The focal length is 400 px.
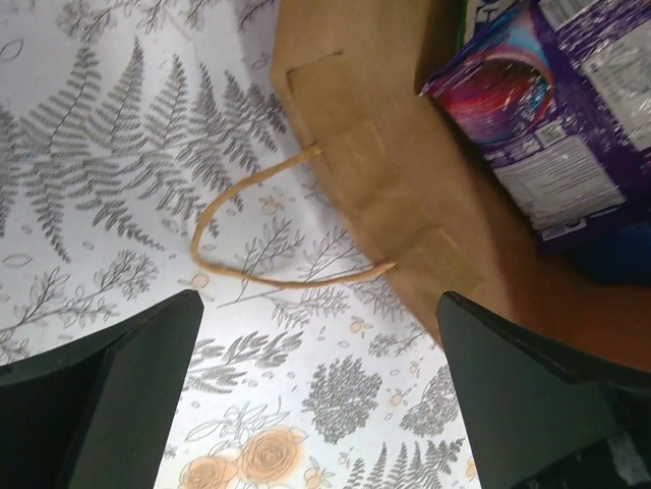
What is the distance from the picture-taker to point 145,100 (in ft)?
0.633

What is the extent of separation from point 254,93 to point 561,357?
19.1 cm

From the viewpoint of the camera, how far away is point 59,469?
0.239 ft

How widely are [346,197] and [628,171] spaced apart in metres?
0.161

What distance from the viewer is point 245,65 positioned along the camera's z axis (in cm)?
20.9

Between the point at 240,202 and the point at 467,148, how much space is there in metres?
0.150

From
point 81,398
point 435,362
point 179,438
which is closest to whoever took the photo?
point 81,398

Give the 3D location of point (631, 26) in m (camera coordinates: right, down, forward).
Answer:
(0.141, -0.104, 0.183)

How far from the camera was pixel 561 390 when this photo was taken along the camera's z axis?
0.074 m

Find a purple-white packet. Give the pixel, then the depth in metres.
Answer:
[549, 133], 0.223 metres

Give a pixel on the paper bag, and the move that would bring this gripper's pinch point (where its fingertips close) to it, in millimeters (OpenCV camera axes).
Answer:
[387, 173], offset (38, -63, 80)

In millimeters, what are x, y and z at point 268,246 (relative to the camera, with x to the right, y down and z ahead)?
(-35, -2, 232)

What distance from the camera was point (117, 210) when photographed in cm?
19.6

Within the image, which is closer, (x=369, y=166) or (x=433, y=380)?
(x=369, y=166)

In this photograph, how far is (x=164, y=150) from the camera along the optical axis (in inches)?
7.88

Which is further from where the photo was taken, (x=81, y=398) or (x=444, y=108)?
(x=444, y=108)

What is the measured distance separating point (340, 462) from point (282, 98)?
0.245m

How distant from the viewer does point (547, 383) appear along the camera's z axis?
78 millimetres

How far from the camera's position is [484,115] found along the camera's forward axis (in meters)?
0.232
